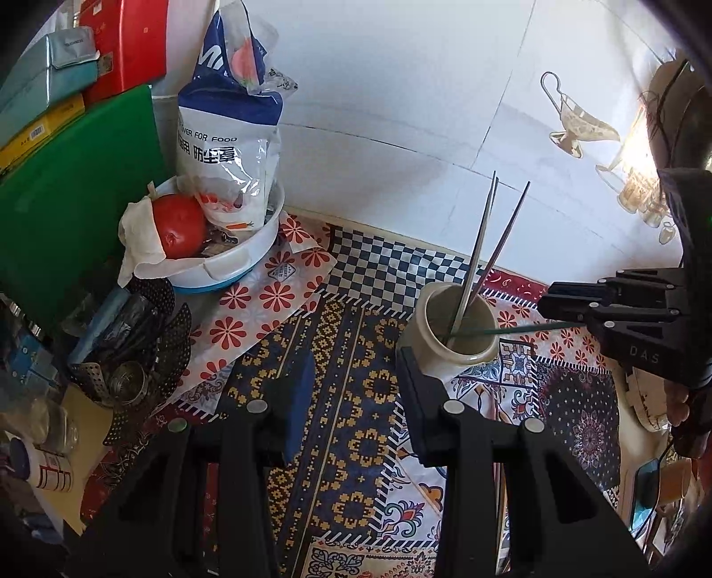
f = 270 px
Between the spot at (451, 255) and the white bowl at (232, 267), the one closer to the camera is the white bowl at (232, 267).
Between the spot at (583, 345) and the tiled wall at (401, 111), the one closer to the camera is the tiled wall at (401, 111).
Between the metal steamer basket at (147, 356) and the spot at (557, 402), the one closer to the camera is the metal steamer basket at (147, 356).
Between the cream ceramic cup at (423, 351) and the spot at (234, 85), the one closer to the camera is the spot at (234, 85).
The z-distance from the camera to the spot at (251, 166) is 21.6 centimeters.
From the lens, the spot at (481, 75) is about 19.5 centimeters away.
From the viewpoint of this photo, the spot at (240, 186) is 22.2 centimeters away.
